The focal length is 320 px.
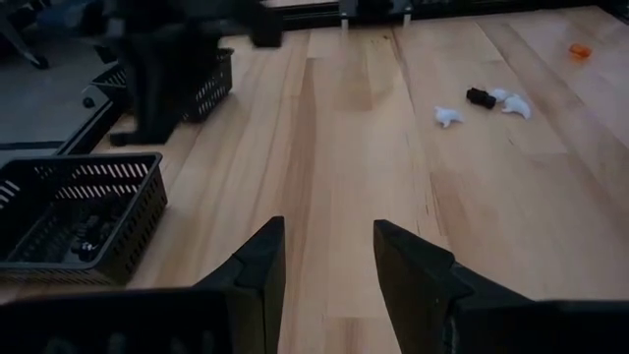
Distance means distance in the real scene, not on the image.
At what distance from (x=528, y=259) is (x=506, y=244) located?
0.02 metres

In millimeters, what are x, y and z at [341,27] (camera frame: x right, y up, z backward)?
(44, 273, -565)

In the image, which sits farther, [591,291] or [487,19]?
[487,19]

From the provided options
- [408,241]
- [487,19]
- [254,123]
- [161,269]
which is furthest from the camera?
[487,19]

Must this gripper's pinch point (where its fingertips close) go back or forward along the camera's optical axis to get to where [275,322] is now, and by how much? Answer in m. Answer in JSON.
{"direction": "back", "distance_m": 0.030}

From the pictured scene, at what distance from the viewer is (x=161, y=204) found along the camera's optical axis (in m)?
0.29

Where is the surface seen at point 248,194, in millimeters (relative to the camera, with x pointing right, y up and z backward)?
(-66, -14, -307)

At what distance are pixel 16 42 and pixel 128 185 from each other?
3.57 meters

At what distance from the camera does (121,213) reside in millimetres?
290

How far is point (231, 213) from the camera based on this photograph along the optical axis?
0.29 meters

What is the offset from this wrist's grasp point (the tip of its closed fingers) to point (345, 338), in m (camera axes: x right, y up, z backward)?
(0.009, -0.085, -0.099)

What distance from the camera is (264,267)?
6.9 centimetres

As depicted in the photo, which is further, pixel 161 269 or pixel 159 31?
pixel 161 269

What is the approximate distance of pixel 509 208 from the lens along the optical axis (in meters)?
0.26

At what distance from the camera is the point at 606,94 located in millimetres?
355

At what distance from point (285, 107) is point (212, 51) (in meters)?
0.18

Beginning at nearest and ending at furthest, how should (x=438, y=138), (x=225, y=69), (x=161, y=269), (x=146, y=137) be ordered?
(x=146, y=137)
(x=161, y=269)
(x=438, y=138)
(x=225, y=69)

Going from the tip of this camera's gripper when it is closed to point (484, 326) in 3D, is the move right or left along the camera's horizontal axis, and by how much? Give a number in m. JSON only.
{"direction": "right", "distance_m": 0.018}

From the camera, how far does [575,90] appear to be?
0.37 m

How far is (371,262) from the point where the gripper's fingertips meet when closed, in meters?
0.15

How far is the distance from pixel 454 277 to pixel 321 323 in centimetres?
17.0

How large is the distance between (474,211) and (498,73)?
0.797 ft

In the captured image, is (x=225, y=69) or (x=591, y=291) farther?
(x=225, y=69)

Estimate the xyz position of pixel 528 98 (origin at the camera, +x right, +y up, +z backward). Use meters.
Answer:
(0.245, 0.094, -0.365)

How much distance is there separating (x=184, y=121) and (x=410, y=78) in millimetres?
301

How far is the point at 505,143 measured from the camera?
319 mm

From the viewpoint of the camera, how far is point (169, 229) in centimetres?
28.7
